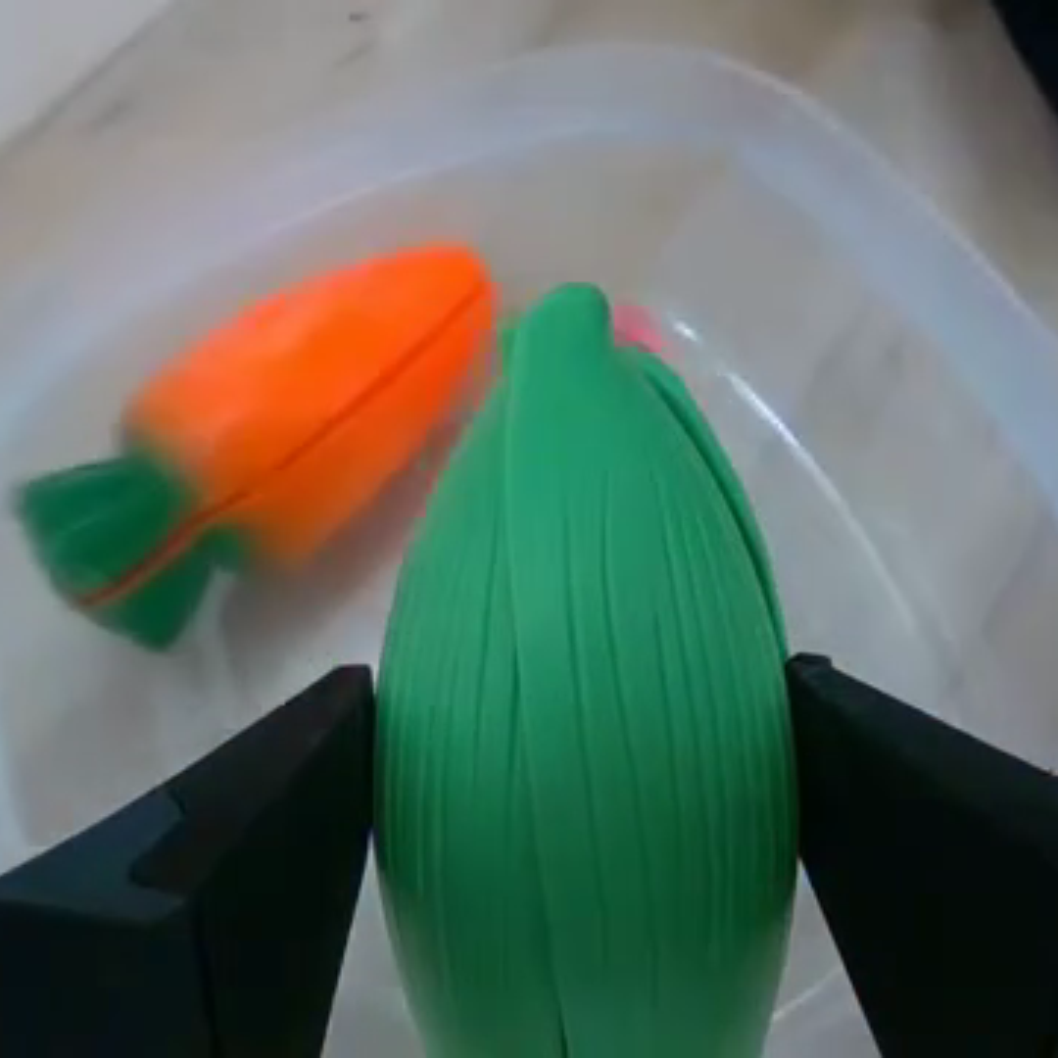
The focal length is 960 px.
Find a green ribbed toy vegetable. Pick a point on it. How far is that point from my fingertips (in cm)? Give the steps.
Where the fingertips would meet: pixel (570, 705), depth ~ 11.0 cm
Green ribbed toy vegetable: pixel (586, 824), depth ~ 8.7 cm
Ahead = object depth - fingertip depth = 8.7 - 11.0 = -2.3 cm
Right of the fingertips ~ -0.1 cm
Down from the fingertips ~ 0.7 cm
Distance = sqrt(ahead**2 + right**2 + down**2) = sqrt((-2.3)**2 + (-0.1)**2 + 0.7**2) = 2.4 cm
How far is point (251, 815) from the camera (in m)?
0.069
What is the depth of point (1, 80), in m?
0.220
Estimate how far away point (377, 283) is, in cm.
16.1
